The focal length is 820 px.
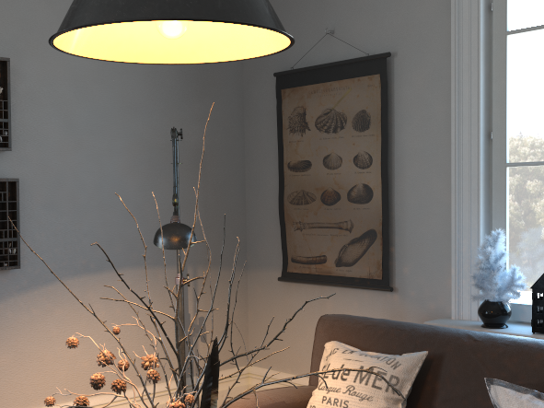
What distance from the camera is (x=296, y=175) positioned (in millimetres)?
4374

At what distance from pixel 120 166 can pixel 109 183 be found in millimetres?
112

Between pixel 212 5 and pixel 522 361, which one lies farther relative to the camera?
pixel 522 361

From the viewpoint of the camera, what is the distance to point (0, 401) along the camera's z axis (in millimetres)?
3704

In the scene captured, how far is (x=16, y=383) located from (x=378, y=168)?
6.56 feet

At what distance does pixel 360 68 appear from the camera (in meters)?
4.03

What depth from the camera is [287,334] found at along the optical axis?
4.51 metres

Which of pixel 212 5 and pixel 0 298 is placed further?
pixel 0 298

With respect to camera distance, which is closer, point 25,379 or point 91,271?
point 25,379

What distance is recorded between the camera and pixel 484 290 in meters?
3.46

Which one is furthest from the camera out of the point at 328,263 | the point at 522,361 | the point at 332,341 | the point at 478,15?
the point at 328,263

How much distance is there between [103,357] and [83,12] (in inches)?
30.3

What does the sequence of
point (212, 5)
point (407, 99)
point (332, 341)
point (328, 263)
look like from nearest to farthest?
1. point (212, 5)
2. point (332, 341)
3. point (407, 99)
4. point (328, 263)

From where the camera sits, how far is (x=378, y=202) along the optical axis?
397cm

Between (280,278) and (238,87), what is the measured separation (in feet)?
3.67

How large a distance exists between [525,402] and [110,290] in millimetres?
2263

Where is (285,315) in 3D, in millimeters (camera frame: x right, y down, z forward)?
(77, 620, 4516)

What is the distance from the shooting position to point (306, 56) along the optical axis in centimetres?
436

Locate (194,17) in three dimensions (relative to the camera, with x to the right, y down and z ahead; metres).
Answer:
(-0.14, -0.33, 1.48)

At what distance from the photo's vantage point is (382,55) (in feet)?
12.9

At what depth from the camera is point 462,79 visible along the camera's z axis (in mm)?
3639

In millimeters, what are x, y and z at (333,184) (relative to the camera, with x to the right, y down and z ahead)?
(313, -97, 4178)

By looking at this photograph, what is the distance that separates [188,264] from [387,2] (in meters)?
1.71
